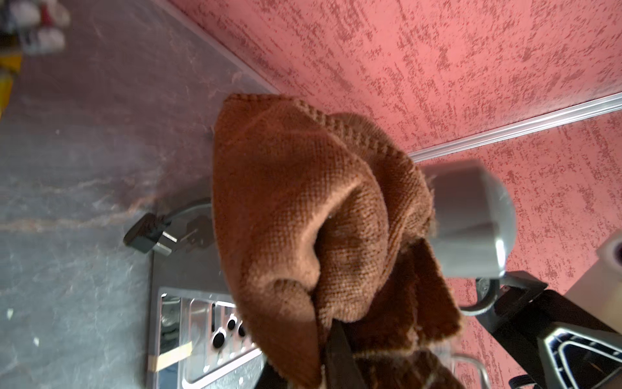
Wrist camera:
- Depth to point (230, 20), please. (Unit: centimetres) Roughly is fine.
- It's 37 centimetres away.
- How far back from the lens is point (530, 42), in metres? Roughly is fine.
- The depth is 0.42 metres.
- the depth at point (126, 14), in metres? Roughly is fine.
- The camera is 0.28 metres from point (126, 14).
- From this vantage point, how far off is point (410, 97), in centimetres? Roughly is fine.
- Approximately 56 centimetres.
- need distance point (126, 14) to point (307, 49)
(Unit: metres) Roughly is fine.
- Roughly 0.28 metres in a straight line.
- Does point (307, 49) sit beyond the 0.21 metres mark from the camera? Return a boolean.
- True
